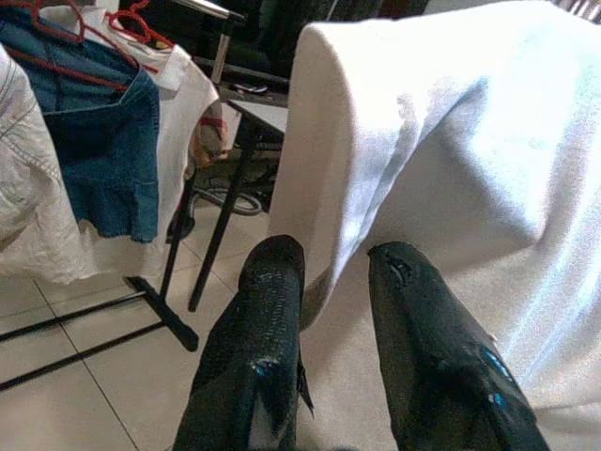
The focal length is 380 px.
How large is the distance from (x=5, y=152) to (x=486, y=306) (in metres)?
0.672

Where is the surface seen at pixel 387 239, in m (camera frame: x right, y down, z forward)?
(0.021, 0.002, 0.096)

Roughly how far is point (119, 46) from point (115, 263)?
46.7 cm

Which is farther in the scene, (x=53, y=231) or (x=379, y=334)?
(x=53, y=231)

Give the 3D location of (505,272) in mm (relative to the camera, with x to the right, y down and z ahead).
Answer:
(52, 10, 97)

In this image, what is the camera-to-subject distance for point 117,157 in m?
0.719

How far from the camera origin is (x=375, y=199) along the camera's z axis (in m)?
0.078

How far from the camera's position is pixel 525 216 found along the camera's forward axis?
93mm

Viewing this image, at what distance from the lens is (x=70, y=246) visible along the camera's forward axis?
2.231 ft

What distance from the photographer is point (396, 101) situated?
2.96 inches

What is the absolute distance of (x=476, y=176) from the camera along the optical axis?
88mm

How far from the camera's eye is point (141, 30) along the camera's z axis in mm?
747

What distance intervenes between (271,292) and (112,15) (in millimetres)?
824

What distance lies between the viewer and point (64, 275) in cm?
70.7

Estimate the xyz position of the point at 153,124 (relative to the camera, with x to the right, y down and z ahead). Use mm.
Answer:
(-277, -198, 697)

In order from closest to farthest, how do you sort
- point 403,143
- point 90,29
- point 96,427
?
point 403,143 < point 90,29 < point 96,427

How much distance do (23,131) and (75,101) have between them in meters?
0.163

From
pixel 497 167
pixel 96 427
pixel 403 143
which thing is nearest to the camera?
pixel 403 143

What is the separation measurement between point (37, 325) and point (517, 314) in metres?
1.130

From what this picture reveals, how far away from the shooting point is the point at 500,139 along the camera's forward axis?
97 millimetres

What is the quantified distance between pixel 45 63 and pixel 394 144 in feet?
2.534

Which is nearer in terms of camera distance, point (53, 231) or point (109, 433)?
point (53, 231)

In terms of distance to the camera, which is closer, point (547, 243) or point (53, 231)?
point (547, 243)
